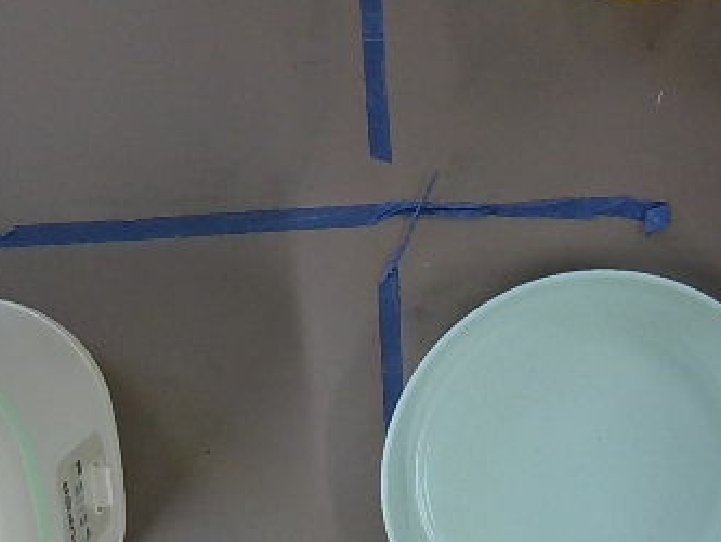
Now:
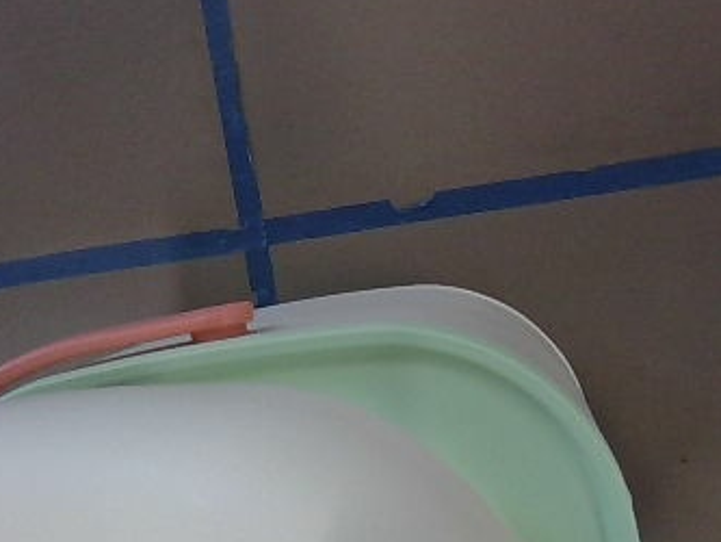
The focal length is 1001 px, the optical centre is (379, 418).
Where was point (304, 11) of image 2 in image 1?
out of view
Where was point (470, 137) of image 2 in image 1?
[42, 186]
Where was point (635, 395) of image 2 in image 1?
[169, 398]
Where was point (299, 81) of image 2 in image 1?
out of view
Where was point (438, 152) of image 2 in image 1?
[16, 195]
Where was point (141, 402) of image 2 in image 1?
out of view
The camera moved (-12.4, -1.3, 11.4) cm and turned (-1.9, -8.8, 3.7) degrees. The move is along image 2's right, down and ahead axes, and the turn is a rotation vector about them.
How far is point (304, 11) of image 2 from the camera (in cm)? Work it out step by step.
In image 1: out of view, so can't triangulate
Depth ≈ 36.4 cm
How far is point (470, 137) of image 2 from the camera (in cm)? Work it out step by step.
In image 1: (42, 186)
Lens distortion: small
With the camera's turn undone = (42, 186) rotated by (1.9, 8.8, -3.7) degrees = (189, 177)
Disparity in x = 189 − 470 = -281 px
Pixels from centre = 189 − 379 = -190 px
Depth = (focal length × move right − pixels from centre × move ahead) / disparity = (1001 × (-12.4) − (-190) × 11.4) / (-281) = (-12412.4 − (-2166)) / (-281) = -10246.4 / (-281) = 36.5 cm
